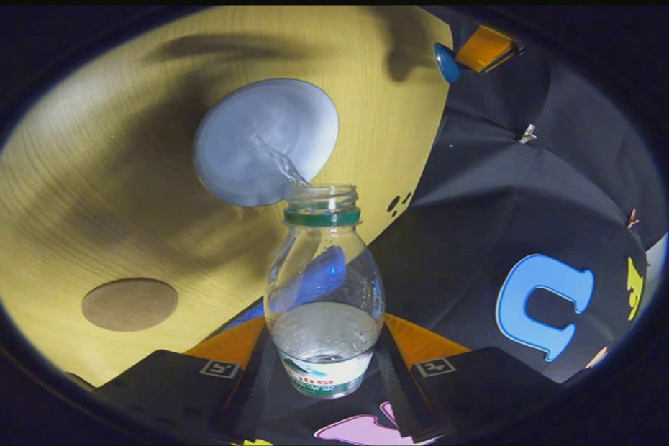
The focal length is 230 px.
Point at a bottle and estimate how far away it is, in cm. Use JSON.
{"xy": [324, 291], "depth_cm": 9.3}
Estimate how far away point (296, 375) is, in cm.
10.8
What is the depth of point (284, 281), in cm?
9.7
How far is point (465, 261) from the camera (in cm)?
43.4
